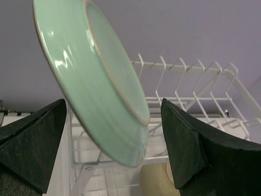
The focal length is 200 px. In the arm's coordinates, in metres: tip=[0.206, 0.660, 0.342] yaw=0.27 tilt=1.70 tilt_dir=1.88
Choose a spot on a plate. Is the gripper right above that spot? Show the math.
Plate: at (90, 76)
Spot straight below the gripper: (112, 104)
Offset right in the image ≈ -0.021 m
Offset up in the image ≈ -0.002 m
Image right, in the arm's axes = (cos(yaw), sin(yaw)) = (cos(0.27), sin(0.27)) = (0.964, 0.267)
Image up, in the arm's axes = (-sin(yaw), cos(yaw)) = (-0.267, 0.964)
Move = offset right * image right + offset up * image up = -0.021 * (0.964, 0.267) + (-0.002) * (-0.267, 0.964) = (-0.020, -0.008) m
New position = tip + move = (0.206, 0.660) + (-0.020, -0.008) = (0.186, 0.652) m
Length of the move = sqrt((-0.020)^2 + (-0.008)^2) = 0.022 m
Lined up (within 0.02 m)? 0.022 >= 0.02, so no
